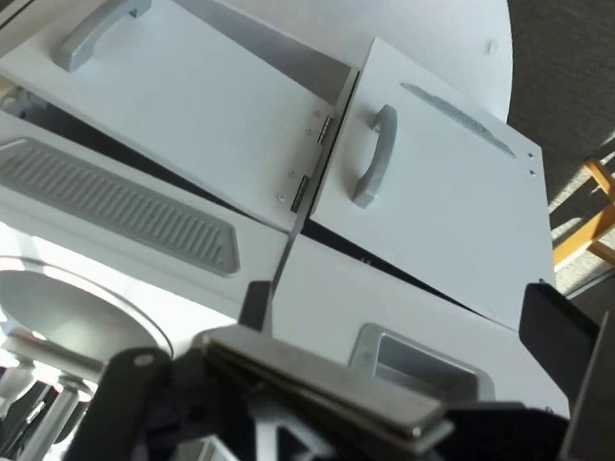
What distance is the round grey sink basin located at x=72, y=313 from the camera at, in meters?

The depth is 0.374 meters.

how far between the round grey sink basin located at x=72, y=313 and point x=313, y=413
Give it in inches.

About 13.5 inches apart.

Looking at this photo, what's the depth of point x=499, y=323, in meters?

About 0.397 meters.

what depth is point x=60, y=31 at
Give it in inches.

That's 14.0 inches.

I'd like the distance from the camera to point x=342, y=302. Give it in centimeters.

Roughly 36.0 centimeters from the viewpoint.

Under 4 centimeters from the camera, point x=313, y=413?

no

